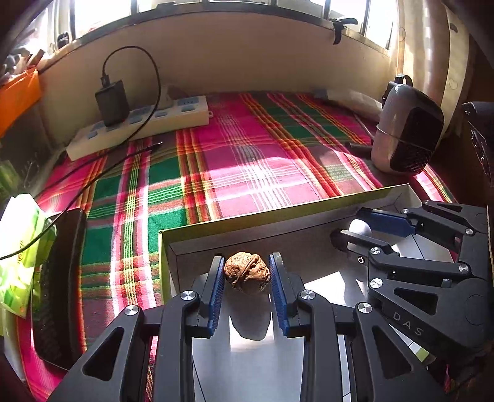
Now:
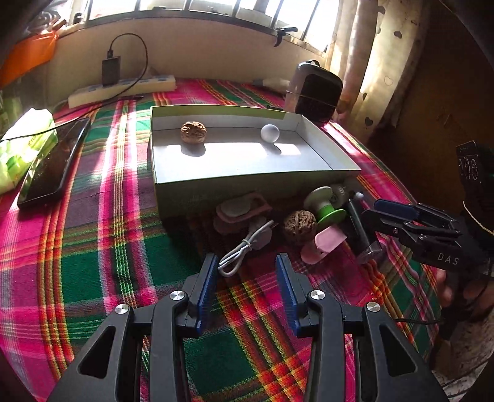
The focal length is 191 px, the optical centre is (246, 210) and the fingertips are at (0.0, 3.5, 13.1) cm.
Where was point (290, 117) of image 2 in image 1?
[393, 192]
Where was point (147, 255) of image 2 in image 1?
out of view
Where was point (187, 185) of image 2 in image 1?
out of view
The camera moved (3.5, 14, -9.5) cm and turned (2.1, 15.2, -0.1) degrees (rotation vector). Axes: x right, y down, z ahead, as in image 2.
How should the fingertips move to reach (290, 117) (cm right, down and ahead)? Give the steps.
Same point in image 1: (393, 192)
Lens distortion: too large to triangulate
Depth by eye ≈ 28.4 cm
Right of the camera ≈ 7.3 cm
Down from the camera ≈ -15.3 cm
Offset = (right, down, depth) - fingertips = (7.3, -15.3, 28.4) - (0.0, 3.5, 13.1) = (7.3, -18.8, 15.3) cm
Would the fingertips close on that exact spot? no
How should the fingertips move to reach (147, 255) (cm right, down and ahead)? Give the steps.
Same point in image 1: out of view, so can't triangulate
Depth by eye ≈ 11.7 cm
Right of the camera ≈ -6.9 cm
Down from the camera ≈ 3.1 cm
Offset = (right, down, depth) - fingertips = (-6.9, 3.1, 11.7) - (0.0, 3.5, 13.1) = (-6.9, -0.4, -1.4) cm
Would the fingertips close on that exact spot? no
